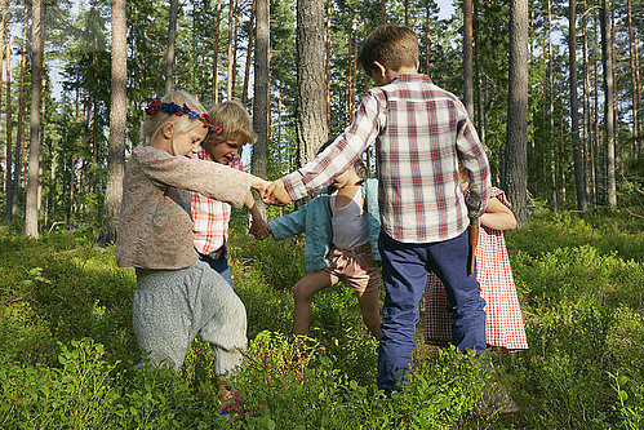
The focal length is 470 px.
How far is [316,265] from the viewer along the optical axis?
3655mm

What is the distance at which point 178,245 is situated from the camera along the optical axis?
2.46 metres

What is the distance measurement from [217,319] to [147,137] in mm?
1075

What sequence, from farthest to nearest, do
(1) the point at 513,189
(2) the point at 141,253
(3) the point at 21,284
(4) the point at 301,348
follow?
1. (1) the point at 513,189
2. (3) the point at 21,284
3. (4) the point at 301,348
4. (2) the point at 141,253

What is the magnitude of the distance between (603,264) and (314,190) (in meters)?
5.39

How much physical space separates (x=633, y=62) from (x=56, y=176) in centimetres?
4712

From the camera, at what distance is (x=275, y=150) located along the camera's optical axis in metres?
10.3

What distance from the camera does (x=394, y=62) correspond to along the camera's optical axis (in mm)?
2808

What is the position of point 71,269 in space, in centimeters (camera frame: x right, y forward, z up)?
(-356, 665, -77)

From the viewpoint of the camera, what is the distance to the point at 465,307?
9.32 ft

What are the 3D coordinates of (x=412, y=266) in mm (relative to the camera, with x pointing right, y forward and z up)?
(520, 2731, -297)

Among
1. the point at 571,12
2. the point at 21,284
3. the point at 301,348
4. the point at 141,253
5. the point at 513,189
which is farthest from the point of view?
the point at 571,12

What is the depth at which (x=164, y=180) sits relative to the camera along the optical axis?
91.6 inches

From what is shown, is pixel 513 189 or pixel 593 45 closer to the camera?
pixel 513 189

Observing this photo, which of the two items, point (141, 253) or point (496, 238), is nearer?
point (141, 253)

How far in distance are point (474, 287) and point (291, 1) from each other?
34.0 meters

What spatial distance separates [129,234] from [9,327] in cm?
212

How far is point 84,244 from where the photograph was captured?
35.8ft

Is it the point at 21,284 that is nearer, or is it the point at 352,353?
the point at 352,353

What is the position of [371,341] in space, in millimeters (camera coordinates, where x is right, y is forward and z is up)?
(356, 3448, -921)

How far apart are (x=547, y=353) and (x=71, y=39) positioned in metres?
17.2

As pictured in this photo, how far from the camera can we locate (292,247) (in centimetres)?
708

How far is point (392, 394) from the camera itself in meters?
2.18
